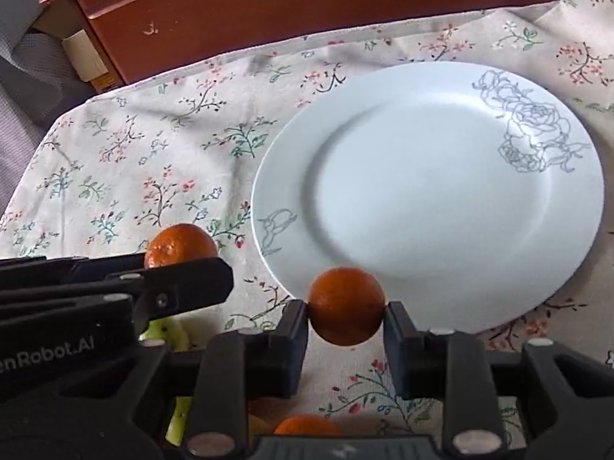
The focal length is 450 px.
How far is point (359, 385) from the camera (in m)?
0.195
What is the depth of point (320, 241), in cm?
24.9
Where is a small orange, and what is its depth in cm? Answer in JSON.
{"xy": [182, 241], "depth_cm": 17.3}
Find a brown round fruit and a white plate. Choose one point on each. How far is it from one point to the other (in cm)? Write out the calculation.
Brown round fruit: pixel (347, 302), depth ~ 13.5 cm
White plate: pixel (452, 181), depth ~ 25.6 cm
Gap in the image plane ~ 7.5 cm
Depth gap = 25.6 - 13.5 = 12.1 cm
Total distance = sqrt(gap in the image plane**2 + depth gap**2) = sqrt(7.5**2 + 12.1**2) = 14.2 cm
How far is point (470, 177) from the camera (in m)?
0.255
